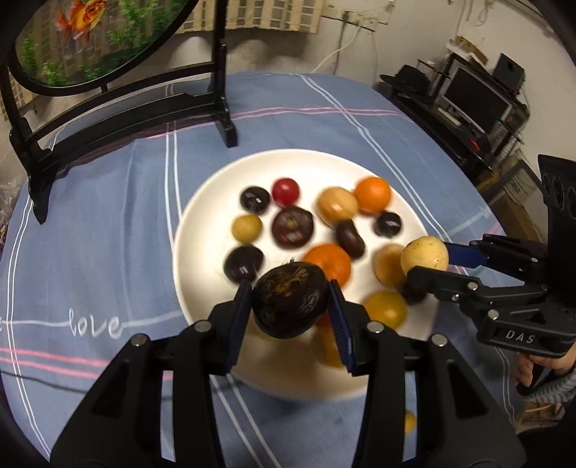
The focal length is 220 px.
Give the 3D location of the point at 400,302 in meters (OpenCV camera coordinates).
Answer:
(0.093, 0.061, 0.158)

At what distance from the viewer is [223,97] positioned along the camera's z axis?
0.894 feet

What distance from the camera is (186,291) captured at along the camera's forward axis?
0.149 metres

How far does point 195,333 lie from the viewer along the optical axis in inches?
2.77

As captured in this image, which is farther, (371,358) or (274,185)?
(274,185)

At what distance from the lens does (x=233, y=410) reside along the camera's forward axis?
13.0 cm

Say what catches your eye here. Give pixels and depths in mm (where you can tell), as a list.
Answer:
- blue striped tablecloth [107,215]: 197 mm
- dark wrinkled fruit [289,300]: 106 mm
- round goldfish panel [90,32]
- white plate [202,201]: 196 mm

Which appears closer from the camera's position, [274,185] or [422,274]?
[422,274]

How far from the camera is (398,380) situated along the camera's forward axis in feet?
0.157

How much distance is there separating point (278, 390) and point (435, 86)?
1662 millimetres

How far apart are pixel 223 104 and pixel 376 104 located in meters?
0.348

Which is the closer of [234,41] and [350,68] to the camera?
[234,41]

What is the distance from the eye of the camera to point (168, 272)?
18.4 cm

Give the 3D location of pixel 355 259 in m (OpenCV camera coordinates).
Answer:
(0.062, 0.029, 0.196)

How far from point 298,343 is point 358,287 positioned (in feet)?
0.260

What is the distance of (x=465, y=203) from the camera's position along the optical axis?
299 mm

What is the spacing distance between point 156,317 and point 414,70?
4.460 ft

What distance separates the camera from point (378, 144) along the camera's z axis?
333 millimetres
